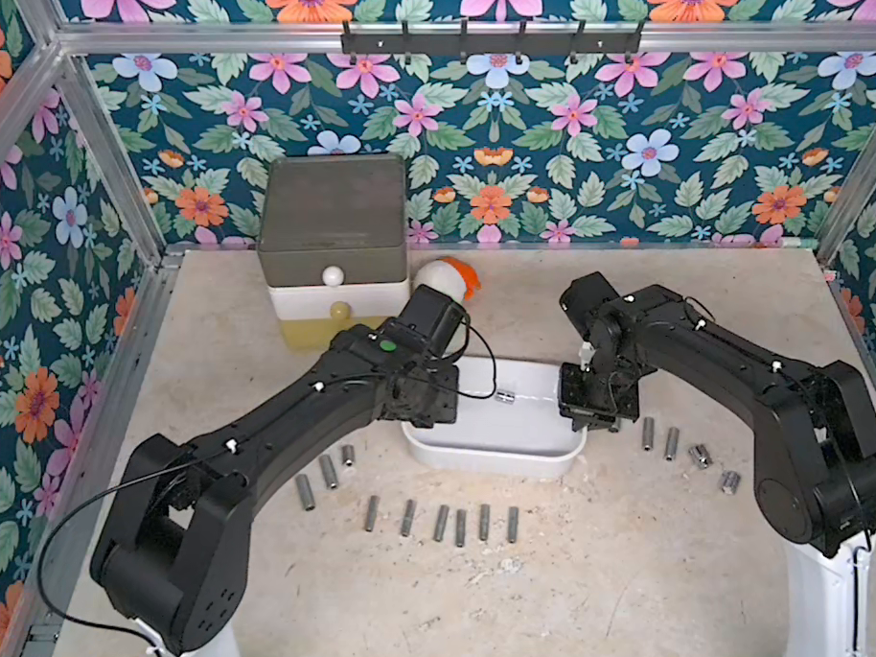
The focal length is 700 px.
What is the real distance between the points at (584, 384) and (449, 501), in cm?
24.2
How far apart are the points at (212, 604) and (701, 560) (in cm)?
64.1
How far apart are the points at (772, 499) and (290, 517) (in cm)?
60.1
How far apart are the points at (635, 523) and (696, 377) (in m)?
0.34
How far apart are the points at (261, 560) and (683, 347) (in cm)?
58.4
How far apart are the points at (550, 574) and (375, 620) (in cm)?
22.3
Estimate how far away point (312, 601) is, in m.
0.86
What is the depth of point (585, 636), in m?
0.83
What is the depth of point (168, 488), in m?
0.50
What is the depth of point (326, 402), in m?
0.57
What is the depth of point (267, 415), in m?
0.54
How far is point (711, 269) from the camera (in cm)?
122.3
